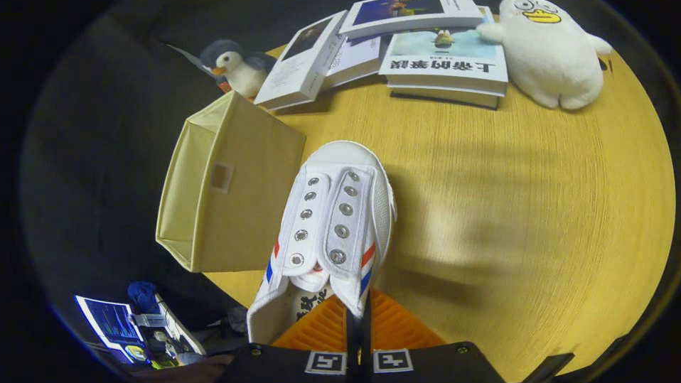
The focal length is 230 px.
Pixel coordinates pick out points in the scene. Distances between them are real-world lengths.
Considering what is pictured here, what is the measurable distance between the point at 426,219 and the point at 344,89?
0.296 metres

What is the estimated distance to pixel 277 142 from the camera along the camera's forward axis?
0.354 metres

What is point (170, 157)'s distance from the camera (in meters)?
0.867

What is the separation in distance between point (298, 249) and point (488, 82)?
0.911 feet

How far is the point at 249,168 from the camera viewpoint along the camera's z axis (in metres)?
0.311

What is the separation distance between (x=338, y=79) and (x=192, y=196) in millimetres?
370

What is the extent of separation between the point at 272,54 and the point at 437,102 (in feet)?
2.156

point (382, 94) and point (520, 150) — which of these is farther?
point (382, 94)

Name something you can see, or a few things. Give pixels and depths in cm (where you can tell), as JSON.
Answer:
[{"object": "round wooden table", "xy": [524, 217], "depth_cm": 21.0}, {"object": "white canvas shoe", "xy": [331, 224]}, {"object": "small penguin toy", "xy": [239, 68], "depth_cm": 41.8}, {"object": "white plush duck", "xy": [548, 50]}, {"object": "cream fabric storage box", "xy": [228, 189], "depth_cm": 28.2}]

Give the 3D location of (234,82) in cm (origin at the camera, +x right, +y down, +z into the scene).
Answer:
(-25.2, -29.2, 45.0)

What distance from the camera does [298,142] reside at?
15.72 inches

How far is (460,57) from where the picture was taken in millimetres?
221

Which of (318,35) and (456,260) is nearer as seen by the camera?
(456,260)

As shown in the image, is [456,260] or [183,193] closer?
[456,260]

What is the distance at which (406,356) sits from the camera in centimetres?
6.1

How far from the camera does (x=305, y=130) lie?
41.5cm

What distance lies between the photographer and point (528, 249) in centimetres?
19.9

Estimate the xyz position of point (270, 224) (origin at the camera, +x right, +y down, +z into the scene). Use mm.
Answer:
(-112, 60, 356)
